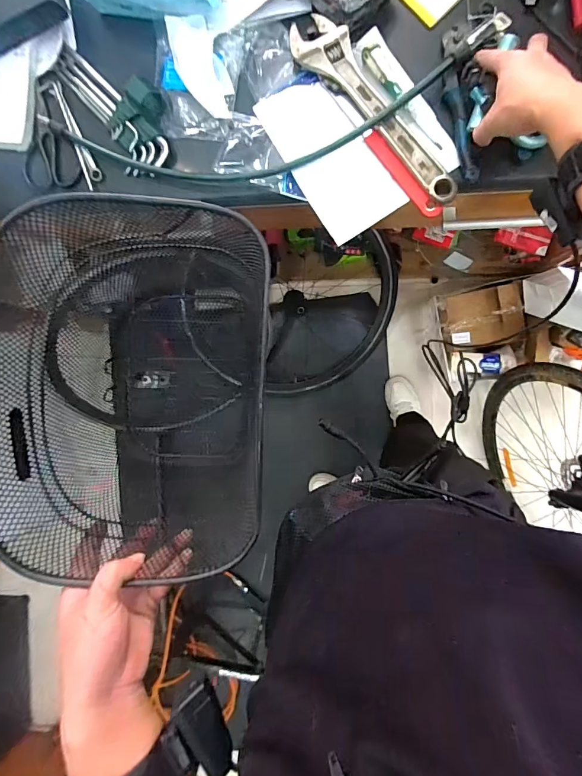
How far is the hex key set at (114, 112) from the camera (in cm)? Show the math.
Opposite edges: (66, 46), (171, 164)
Real size across the view ≈ 21.7 cm
Size in the image = √((171 - 66)² + (164 - 46)²) = 158 px
Focal length ≈ 400 px
Depth = focal length × real size / size in the image = 400 × 21.7 / 158 = 54.9 cm
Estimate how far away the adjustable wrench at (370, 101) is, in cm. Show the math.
Opposite edges: (291, 25), (456, 191)
Real size across the view ≈ 29.4 cm
Size in the image = √((456 - 291)² + (191 - 25)²) = 234 px
Depth = focal length × real size / size in the image = 400 × 29.4 / 234 = 50.3 cm
